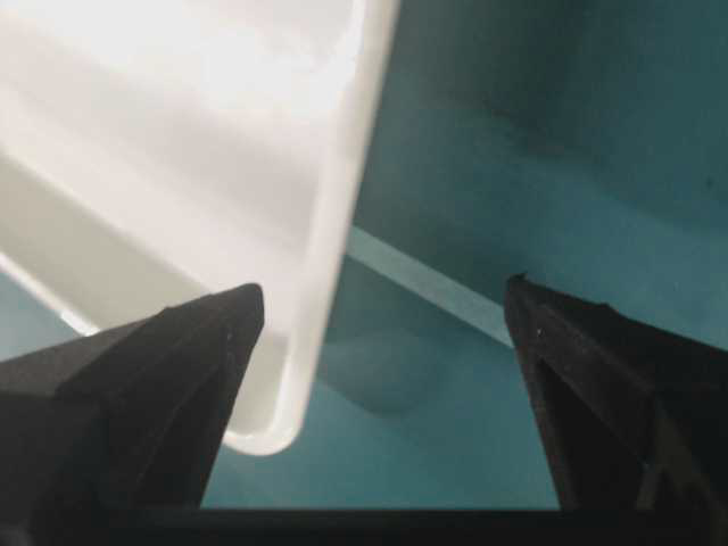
- Less than 0.2 m between the lens and the surface at x=69, y=32?
- no
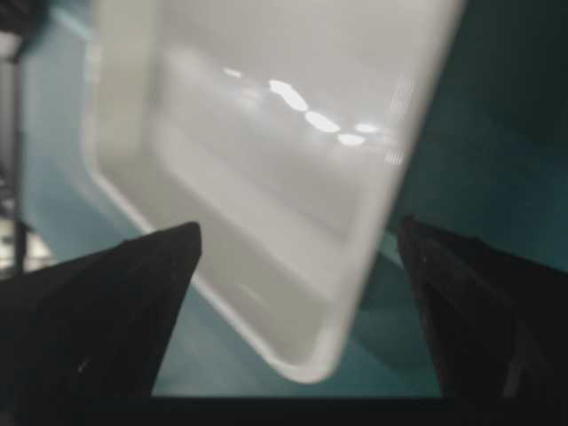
- Less than 0.22 m between the lens and the surface at x=268, y=130?
- no
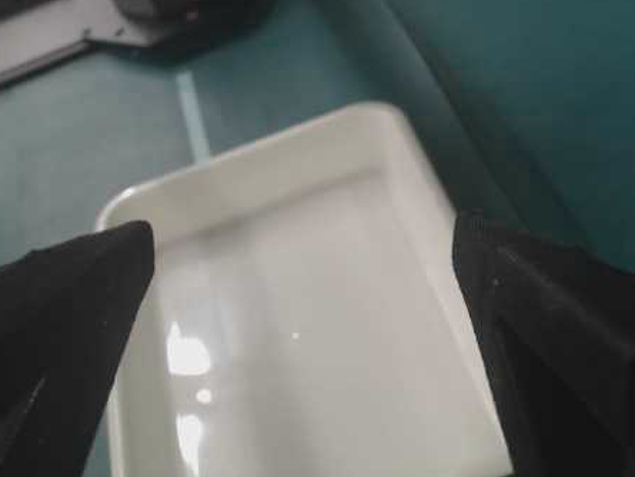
- Less than 2 m between the lens and the surface at x=424, y=130?
- yes
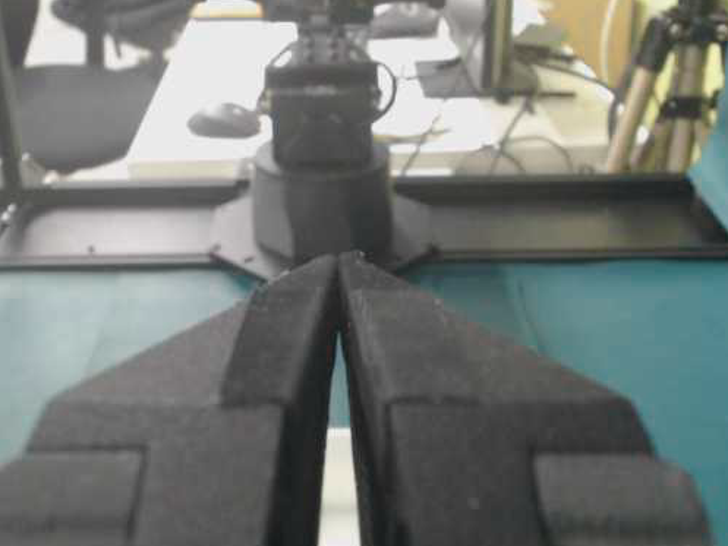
- Less than 0.5 m between the lens and the surface at x=658, y=246?
- no
